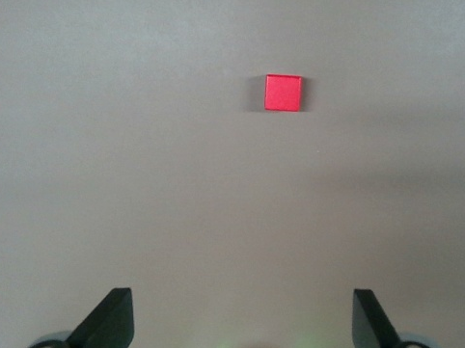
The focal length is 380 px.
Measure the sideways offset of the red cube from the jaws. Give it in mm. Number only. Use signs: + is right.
32
